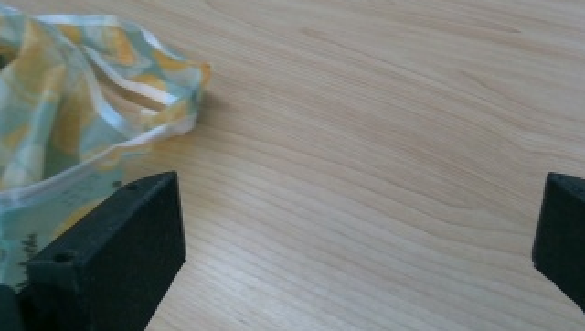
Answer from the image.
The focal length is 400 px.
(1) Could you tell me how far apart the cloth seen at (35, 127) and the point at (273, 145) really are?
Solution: Roughly 116 mm.
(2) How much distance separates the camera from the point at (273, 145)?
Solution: I'd estimate 227 mm.
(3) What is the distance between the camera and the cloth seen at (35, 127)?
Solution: 201 mm, roughly.
